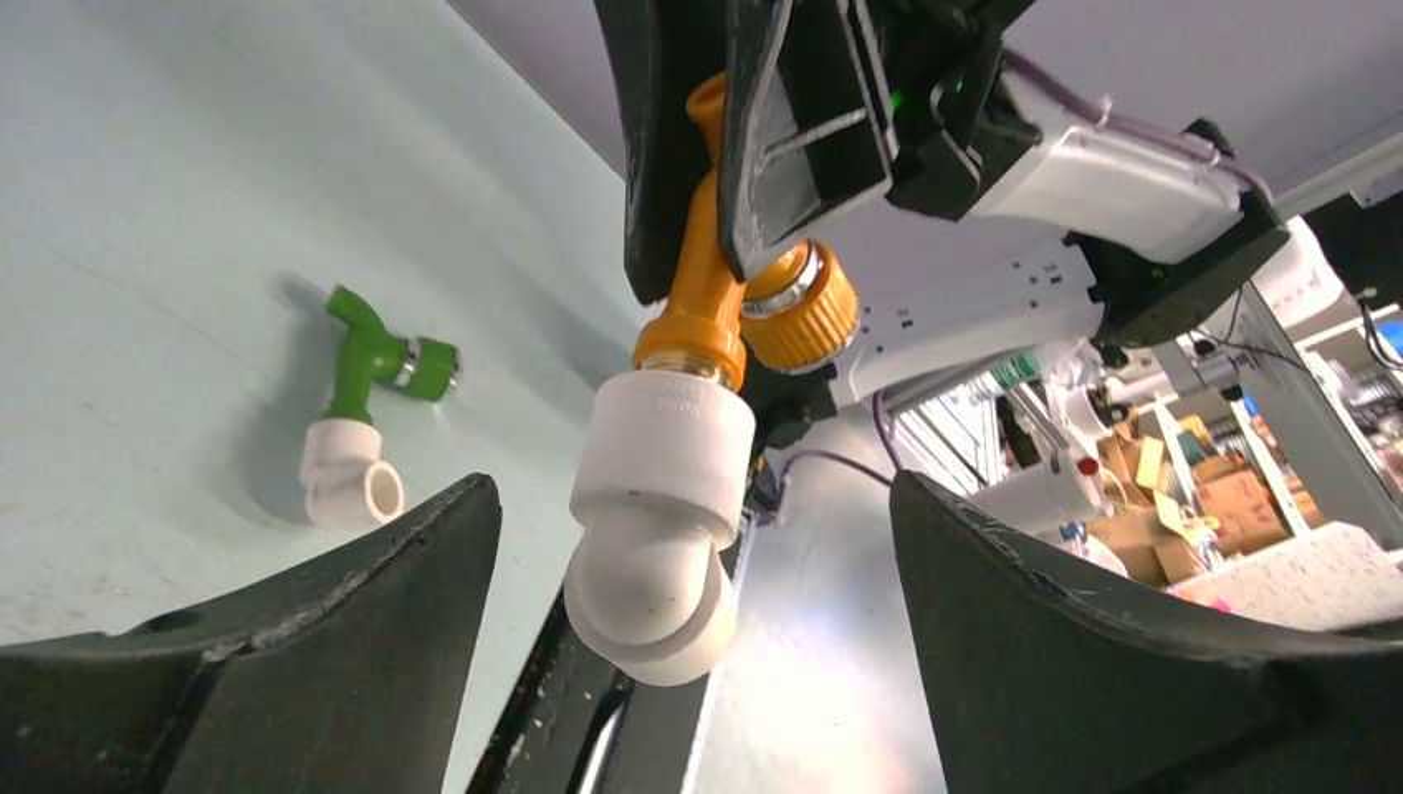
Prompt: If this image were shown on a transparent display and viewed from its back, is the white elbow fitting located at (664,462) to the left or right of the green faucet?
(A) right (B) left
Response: B

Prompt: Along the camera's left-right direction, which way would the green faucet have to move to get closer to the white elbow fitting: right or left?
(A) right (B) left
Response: A

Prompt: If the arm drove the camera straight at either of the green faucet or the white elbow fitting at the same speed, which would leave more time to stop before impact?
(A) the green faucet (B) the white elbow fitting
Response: A

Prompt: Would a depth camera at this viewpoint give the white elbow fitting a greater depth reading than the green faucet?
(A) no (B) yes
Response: A

